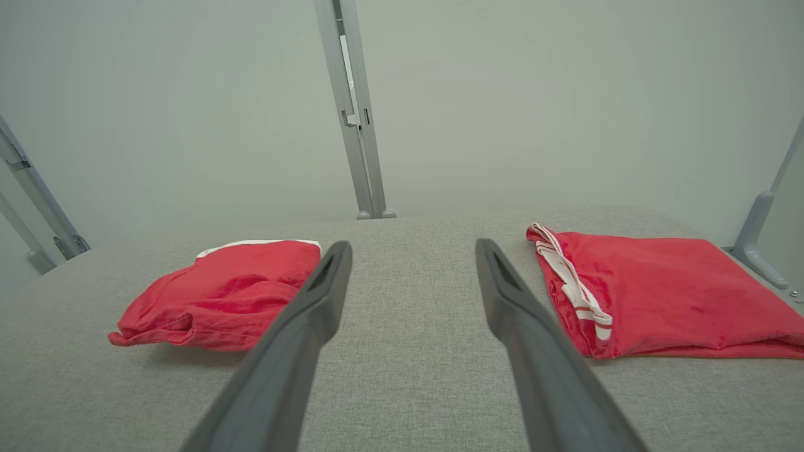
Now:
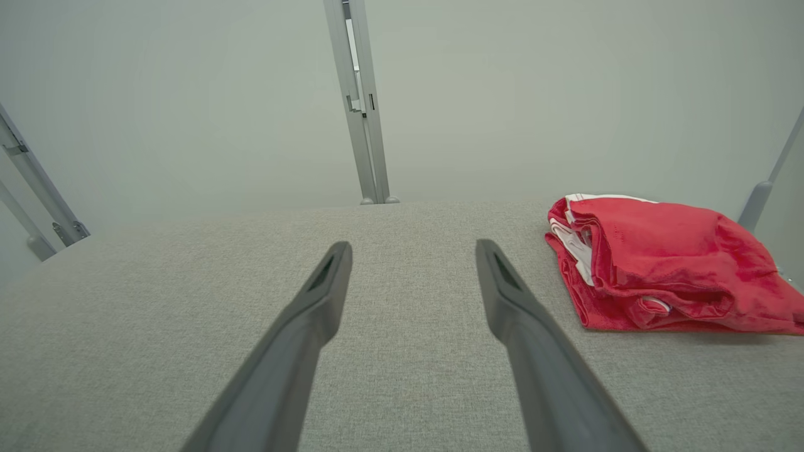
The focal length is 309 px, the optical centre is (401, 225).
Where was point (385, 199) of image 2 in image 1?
[382, 213]
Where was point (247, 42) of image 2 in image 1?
[243, 59]
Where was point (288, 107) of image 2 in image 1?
[284, 122]
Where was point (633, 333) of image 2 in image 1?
[622, 358]
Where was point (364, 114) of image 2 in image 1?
[360, 127]
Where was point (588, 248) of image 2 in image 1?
[573, 269]
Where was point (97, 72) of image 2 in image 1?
[97, 89]
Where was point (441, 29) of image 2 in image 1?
[434, 45]
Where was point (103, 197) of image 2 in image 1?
[103, 211]
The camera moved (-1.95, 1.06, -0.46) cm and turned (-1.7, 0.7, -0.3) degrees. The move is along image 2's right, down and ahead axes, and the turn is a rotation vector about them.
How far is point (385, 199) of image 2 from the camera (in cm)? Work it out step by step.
In image 1: (382, 213)
Lens distortion: small
With the camera's turn undone = (382, 213) rotated by (1.7, -0.7, 0.3) degrees = (378, 204)
Parallax in x = 378 - 385 = -7 px, too small to triangulate
Depth by eye ≈ 84.5 cm
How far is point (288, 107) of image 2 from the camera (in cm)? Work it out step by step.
In image 1: (284, 122)
Lens distortion: small
With the camera's turn undone = (284, 122) rotated by (1.7, -0.7, 0.3) degrees = (279, 111)
Parallax in x = 279 - 288 = -9 px, too small to triangulate
Depth by eye ≈ 73.2 cm
